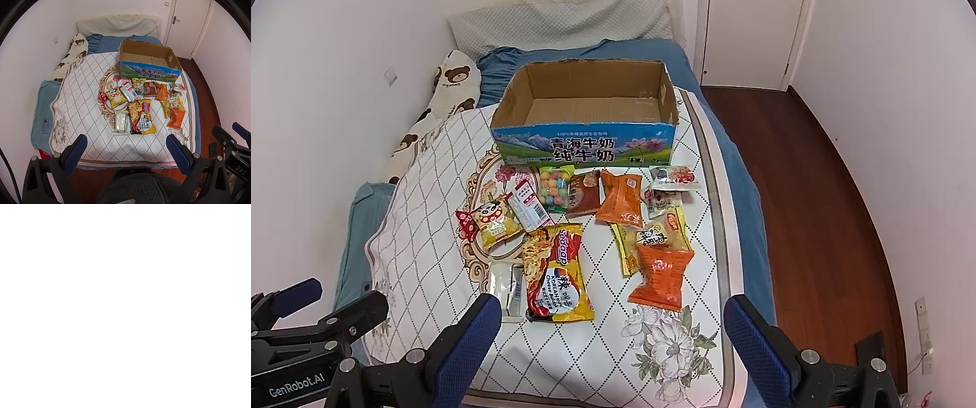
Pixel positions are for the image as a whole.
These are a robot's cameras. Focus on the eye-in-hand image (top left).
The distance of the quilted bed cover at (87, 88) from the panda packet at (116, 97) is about 7 in.
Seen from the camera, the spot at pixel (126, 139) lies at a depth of 17 in.
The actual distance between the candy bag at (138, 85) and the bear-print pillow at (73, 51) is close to 47 in.
